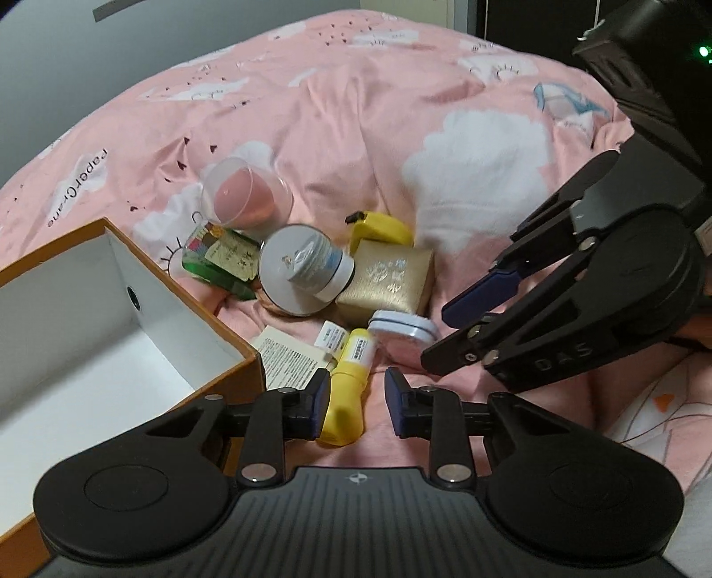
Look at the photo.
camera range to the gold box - 23.1 centimetres
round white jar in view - yes
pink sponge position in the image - (242,198)
